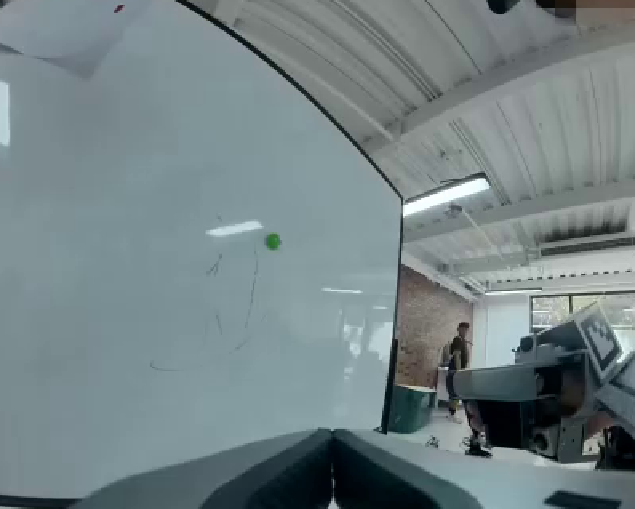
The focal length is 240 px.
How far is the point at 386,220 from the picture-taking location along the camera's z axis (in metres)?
0.864

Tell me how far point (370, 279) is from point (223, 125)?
55.2 centimetres

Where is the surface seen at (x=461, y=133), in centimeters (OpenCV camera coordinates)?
(128.9, -117.0, 198.5)

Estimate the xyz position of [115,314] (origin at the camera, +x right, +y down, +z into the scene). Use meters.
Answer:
(-0.270, 0.067, 0.266)

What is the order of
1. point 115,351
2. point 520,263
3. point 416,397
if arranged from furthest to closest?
point 520,263 → point 416,397 → point 115,351

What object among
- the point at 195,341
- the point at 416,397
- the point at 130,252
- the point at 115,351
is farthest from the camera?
the point at 416,397

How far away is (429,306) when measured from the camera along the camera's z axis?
450.5 cm

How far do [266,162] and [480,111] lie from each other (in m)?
2.126

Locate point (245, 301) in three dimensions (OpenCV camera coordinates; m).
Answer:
(-0.129, 0.081, 0.415)

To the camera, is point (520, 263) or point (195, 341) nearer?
point (195, 341)

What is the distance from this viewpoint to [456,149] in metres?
2.191

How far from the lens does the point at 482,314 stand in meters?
4.843

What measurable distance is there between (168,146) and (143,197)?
0.097 m

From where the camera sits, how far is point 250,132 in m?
0.475

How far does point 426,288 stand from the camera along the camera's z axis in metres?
4.569

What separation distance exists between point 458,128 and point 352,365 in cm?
230.1

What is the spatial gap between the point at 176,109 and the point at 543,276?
643.4 cm

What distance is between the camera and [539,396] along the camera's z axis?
5.39 inches

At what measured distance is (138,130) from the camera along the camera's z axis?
318 mm

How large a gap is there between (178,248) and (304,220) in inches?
11.14

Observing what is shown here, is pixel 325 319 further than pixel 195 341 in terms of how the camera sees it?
Yes

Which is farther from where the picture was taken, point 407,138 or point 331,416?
point 407,138

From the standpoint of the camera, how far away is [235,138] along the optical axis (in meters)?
0.448
